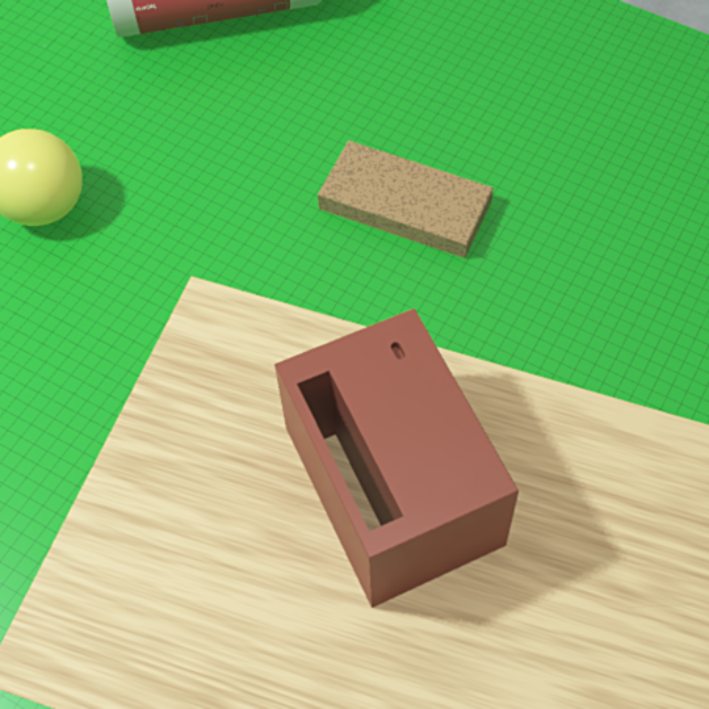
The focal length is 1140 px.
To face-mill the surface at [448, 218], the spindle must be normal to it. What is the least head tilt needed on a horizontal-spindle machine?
90 deg.
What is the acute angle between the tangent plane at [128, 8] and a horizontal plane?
78 deg.
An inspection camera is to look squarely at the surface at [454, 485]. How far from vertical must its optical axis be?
0 deg.
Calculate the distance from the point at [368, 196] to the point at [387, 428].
19.5cm.
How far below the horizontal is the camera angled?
60 deg.
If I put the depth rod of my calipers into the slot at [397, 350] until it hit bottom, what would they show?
0.5cm.
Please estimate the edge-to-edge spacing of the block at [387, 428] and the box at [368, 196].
8.8cm.
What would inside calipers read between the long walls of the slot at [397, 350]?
0.5cm.
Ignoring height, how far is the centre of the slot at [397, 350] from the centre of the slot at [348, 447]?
5.9cm.
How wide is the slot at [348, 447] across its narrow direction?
1.7cm.
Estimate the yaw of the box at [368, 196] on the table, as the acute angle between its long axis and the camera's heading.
64 deg.
